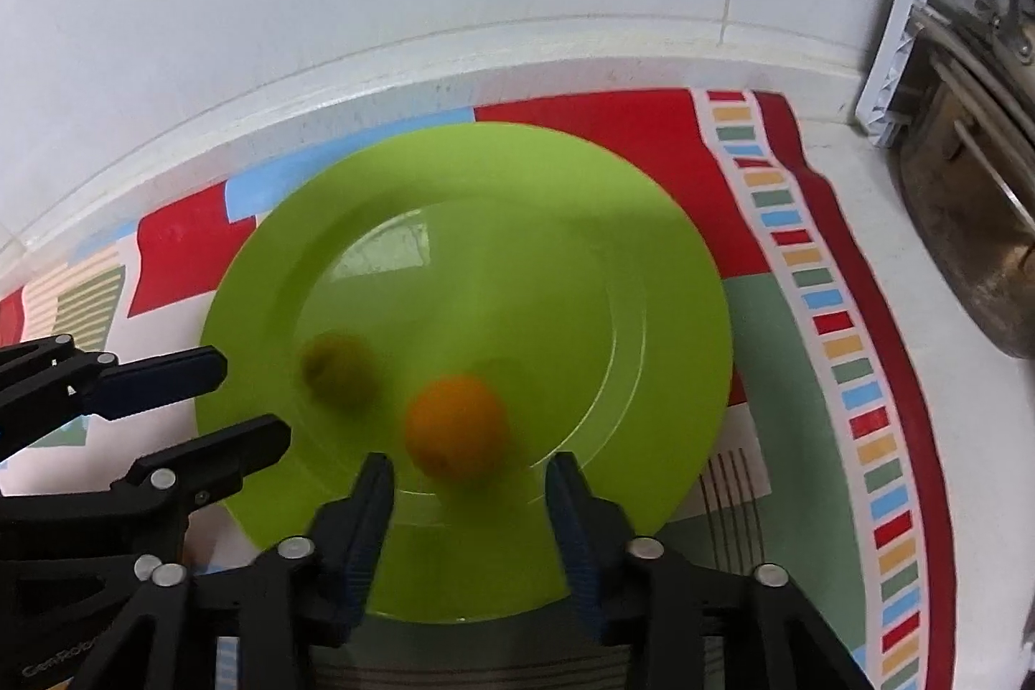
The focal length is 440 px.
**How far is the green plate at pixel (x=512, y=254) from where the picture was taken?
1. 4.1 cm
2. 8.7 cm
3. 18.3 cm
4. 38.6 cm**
3

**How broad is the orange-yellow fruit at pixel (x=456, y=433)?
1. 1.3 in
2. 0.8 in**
1

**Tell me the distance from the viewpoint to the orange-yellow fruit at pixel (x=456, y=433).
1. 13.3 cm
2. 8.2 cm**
1

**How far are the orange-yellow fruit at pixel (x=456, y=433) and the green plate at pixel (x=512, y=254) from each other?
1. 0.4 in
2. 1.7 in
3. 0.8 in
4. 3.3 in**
4

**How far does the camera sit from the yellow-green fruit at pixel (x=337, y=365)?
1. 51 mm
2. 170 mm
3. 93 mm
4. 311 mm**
2

